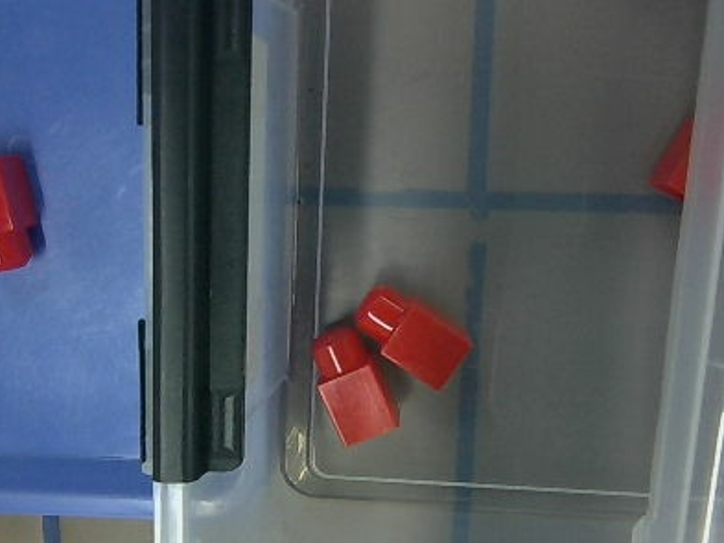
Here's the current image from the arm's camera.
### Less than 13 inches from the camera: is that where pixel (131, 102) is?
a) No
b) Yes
a)

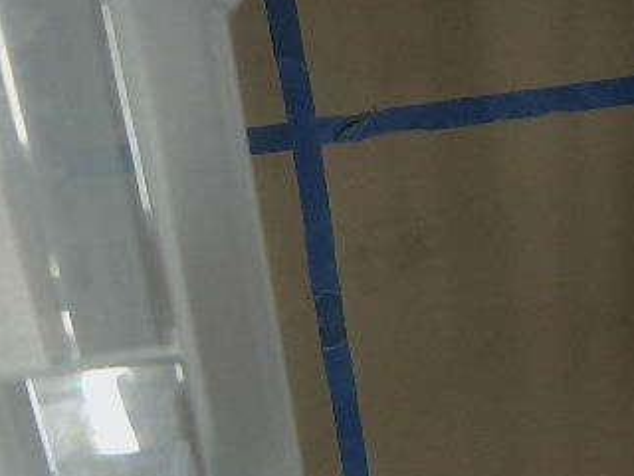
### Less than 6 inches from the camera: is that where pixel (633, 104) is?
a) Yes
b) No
b)

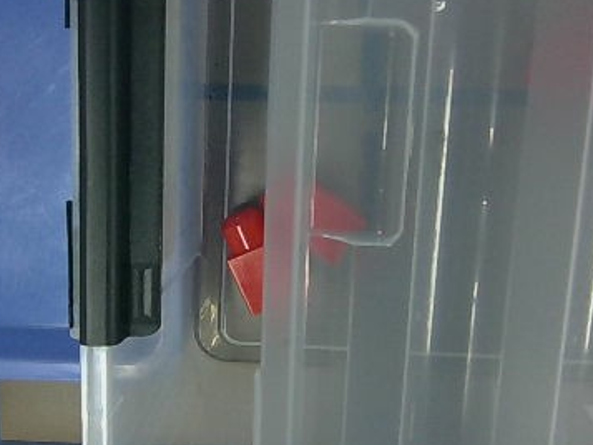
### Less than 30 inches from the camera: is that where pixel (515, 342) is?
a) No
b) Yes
b)

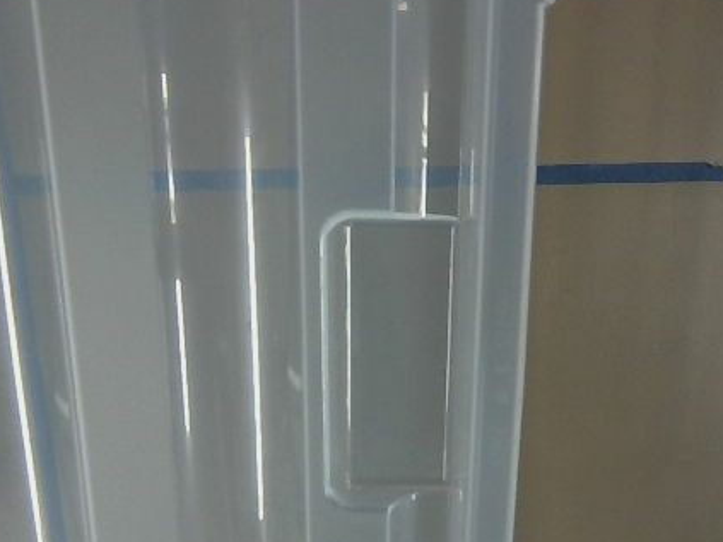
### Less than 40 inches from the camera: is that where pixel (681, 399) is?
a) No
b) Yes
b)

